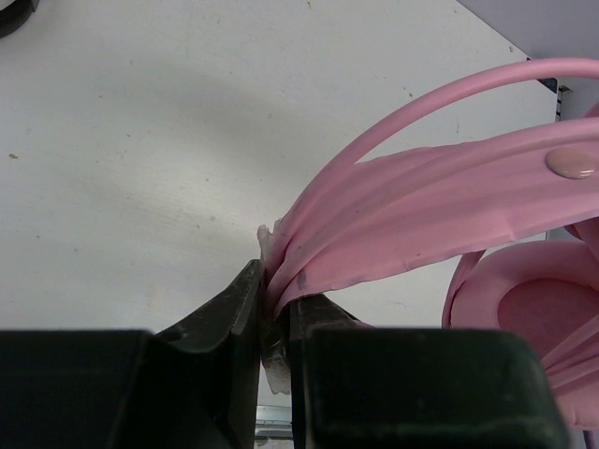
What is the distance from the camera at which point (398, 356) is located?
0.033 meters

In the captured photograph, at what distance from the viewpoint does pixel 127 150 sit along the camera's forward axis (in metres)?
0.393

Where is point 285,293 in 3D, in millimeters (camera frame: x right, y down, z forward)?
(-2, 20, 112)

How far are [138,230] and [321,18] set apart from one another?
382 mm

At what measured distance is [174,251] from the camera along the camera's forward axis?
408 millimetres

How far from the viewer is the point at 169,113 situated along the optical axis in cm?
41.4

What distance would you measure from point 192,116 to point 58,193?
16.3cm

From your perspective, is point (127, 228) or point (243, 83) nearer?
point (127, 228)

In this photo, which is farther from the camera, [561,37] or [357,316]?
[561,37]

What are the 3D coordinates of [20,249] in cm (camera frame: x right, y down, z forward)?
(-25.9, 2.0, 34.5)

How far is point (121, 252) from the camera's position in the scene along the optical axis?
38.4 cm

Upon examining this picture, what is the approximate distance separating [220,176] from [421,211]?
1.169ft

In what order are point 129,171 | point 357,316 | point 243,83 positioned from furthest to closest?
point 357,316 → point 243,83 → point 129,171

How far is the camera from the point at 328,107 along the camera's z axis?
0.510 meters

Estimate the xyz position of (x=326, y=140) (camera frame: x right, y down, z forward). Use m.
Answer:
(0.046, -0.120, 0.505)

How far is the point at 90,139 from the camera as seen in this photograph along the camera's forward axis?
37.7cm

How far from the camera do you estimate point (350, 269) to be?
10.5 cm

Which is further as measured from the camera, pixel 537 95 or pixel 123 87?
pixel 537 95

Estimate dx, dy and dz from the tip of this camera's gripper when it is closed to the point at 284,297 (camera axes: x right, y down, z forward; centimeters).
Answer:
(0.3, 0.5, -3.7)

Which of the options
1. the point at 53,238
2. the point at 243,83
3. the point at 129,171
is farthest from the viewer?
the point at 243,83

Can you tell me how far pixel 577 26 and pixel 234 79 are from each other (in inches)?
25.32

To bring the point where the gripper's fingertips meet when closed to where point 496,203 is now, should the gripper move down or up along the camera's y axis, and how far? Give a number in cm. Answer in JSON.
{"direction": "up", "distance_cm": 2.4}

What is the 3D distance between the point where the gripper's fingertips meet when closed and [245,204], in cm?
30.6

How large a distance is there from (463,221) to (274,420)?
1.394 feet

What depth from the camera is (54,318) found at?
354mm

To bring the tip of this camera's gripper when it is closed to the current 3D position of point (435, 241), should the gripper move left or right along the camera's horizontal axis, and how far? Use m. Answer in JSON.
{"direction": "right", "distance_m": 0.045}

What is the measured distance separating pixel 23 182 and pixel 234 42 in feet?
0.932
